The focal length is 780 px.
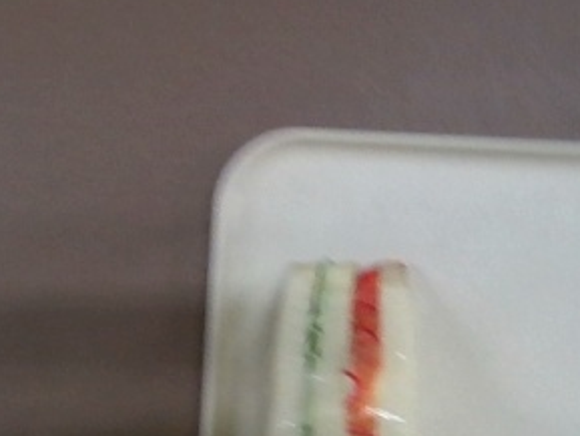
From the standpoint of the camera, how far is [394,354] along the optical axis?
0.290 m

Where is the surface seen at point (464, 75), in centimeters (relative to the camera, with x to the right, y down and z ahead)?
(7.0, -5.8, 32.3)

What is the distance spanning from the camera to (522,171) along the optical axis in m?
0.321

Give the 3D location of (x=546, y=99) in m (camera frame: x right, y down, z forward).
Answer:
(0.103, -0.047, 0.321)

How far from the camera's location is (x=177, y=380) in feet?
1.088

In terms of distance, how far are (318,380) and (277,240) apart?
0.224 feet

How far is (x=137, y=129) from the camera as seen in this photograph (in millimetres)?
333

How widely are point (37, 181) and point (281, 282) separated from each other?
11.5 cm

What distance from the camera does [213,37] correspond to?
330 mm

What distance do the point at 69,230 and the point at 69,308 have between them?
0.112 feet

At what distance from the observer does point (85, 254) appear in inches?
13.15

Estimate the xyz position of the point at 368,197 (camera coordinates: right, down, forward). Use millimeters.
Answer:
(32, -8, 324)

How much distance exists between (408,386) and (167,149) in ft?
0.458

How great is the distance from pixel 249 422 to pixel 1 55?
192 mm

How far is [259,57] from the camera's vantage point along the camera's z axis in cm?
32.9

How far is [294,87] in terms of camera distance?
0.328 m

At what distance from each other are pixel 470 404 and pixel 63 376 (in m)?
0.175

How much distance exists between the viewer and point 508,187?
32.1 cm
